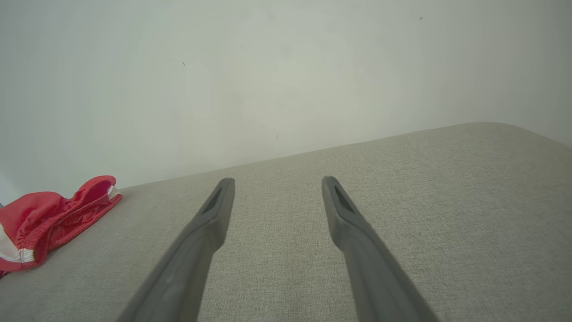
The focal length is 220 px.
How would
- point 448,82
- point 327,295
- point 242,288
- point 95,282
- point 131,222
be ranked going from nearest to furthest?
point 327,295 → point 242,288 → point 95,282 → point 131,222 → point 448,82

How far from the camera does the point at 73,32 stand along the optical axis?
1.835ft

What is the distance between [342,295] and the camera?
19.2 centimetres

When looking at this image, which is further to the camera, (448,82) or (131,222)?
(448,82)

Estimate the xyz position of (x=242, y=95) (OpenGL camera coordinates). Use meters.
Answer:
(-0.124, 0.228, -0.600)

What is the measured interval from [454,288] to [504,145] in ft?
0.97

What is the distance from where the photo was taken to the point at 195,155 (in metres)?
0.70

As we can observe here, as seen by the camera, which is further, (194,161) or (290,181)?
(194,161)

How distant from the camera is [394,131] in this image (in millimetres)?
604

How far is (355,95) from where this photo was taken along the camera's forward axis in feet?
1.88

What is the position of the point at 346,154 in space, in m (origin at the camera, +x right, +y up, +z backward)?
(0.110, 0.046, -0.416)

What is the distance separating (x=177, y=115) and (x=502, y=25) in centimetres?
84.4

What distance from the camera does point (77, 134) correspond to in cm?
70.8

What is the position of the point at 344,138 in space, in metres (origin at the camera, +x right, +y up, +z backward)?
(0.162, 0.113, -0.629)

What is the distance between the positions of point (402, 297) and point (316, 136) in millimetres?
600

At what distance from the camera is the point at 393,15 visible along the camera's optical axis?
1.594 feet

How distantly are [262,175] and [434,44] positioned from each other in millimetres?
505

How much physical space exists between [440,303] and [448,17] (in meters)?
0.60

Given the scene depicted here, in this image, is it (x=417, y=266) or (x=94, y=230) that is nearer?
(x=417, y=266)

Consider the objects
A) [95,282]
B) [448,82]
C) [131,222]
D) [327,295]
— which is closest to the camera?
[327,295]

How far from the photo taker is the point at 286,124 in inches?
24.69

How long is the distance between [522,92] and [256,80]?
0.67 m

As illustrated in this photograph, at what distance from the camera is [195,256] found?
0.232 feet
